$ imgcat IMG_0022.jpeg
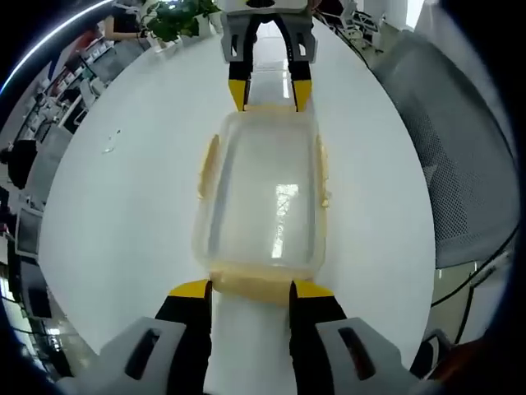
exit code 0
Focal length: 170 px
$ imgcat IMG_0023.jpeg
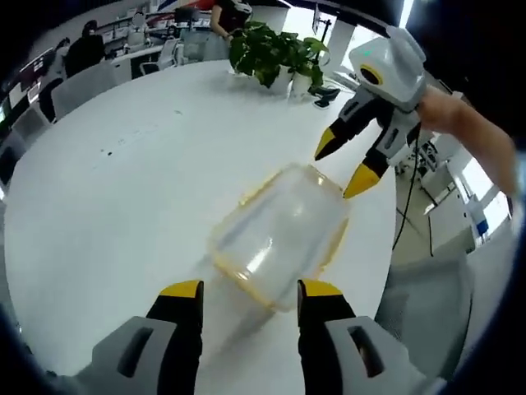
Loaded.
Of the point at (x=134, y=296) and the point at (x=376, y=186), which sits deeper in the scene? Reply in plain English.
The point at (x=376, y=186) lies farther out.

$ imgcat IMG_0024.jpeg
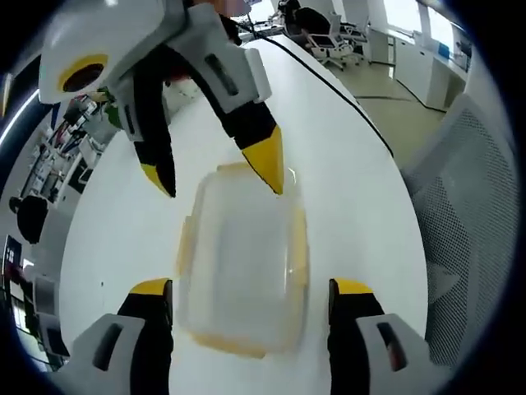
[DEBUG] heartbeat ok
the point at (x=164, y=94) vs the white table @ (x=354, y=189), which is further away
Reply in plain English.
The point at (x=164, y=94), it's more distant.

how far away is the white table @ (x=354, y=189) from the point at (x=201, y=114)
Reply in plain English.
I get 43.0 cm.

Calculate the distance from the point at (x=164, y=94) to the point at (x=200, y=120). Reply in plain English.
Close to 22.0 cm.

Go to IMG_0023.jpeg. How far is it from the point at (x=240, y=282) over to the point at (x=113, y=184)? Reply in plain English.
Just about 26.7 cm.

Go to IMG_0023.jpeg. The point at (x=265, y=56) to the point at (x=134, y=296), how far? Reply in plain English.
~67.4 cm

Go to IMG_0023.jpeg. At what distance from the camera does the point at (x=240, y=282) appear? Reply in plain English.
19.4 cm.

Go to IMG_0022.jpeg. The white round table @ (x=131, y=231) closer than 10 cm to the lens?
no

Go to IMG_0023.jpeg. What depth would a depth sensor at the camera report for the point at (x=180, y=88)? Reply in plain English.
Maybe 48.4 cm.

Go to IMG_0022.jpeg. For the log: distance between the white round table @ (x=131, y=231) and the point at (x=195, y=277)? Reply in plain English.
I get 12.5 cm.

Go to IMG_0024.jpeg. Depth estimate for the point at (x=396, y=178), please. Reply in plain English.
19.5 cm or so.

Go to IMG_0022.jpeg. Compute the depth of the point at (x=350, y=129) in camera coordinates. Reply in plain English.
20.6 cm.

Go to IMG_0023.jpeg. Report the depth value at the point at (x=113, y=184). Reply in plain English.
Roughly 22.8 cm.

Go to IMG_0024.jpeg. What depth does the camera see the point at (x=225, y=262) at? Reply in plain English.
21.1 cm or so.

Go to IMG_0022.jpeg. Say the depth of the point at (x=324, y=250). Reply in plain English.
Close to 16.0 cm.

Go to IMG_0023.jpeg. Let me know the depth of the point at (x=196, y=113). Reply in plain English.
Its depth is about 39.0 cm.

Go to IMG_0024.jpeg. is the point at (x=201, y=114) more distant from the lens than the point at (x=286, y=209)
yes

